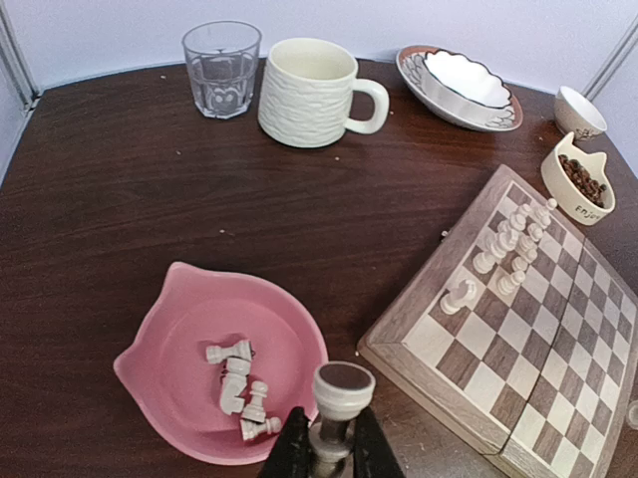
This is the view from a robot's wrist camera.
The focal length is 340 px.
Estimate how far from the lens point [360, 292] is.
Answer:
277 mm
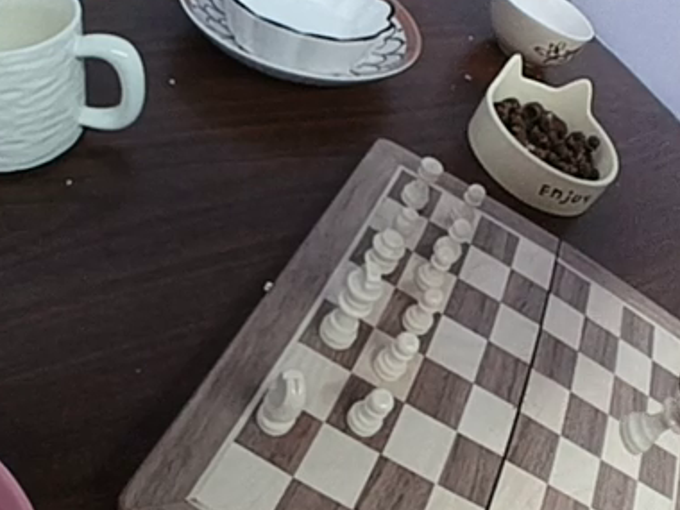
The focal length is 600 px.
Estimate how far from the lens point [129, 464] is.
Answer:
247 mm
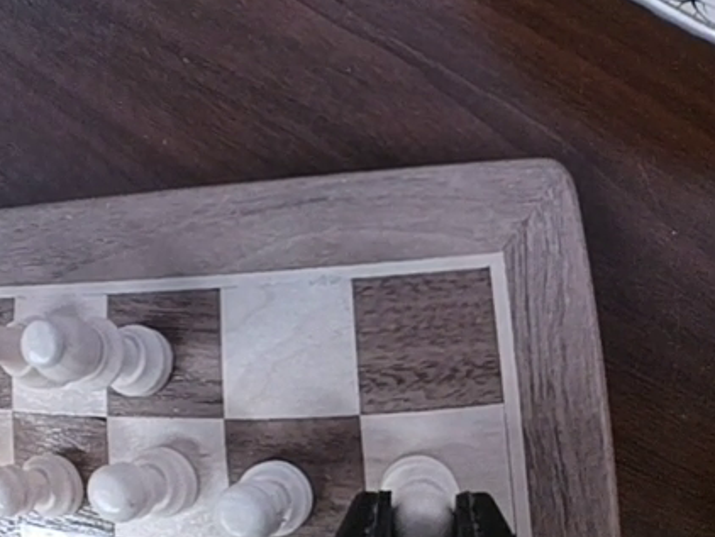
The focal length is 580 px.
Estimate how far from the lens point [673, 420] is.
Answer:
134 mm
